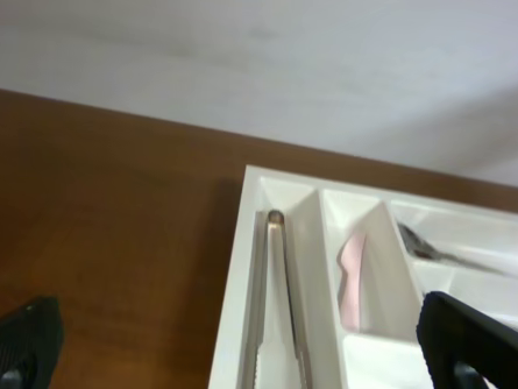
[request] left or right to line up w/ the pale pink utensil?
[reply] right
[request] What forward distance along the approach axis separates the fingertips from the pale pink utensil?
[reply] 280 mm
